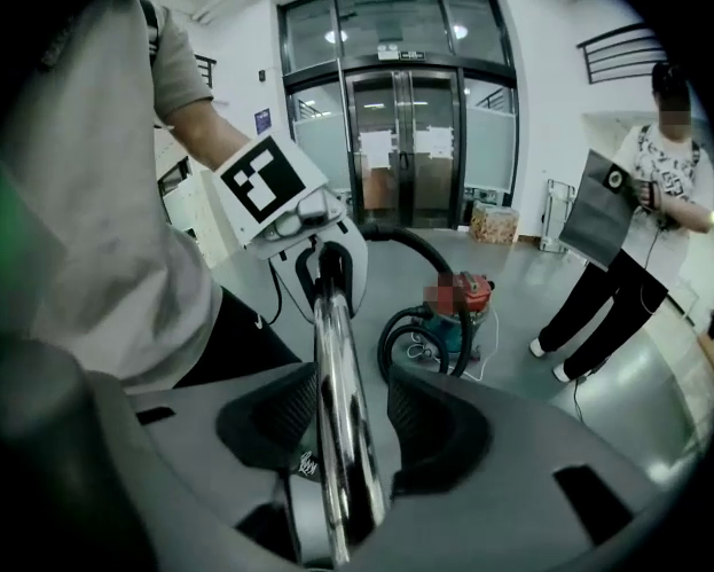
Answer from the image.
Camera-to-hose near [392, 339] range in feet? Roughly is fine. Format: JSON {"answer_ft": 3}
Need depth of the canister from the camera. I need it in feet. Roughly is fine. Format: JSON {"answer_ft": 2}
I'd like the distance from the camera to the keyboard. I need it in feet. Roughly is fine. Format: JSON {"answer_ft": null}
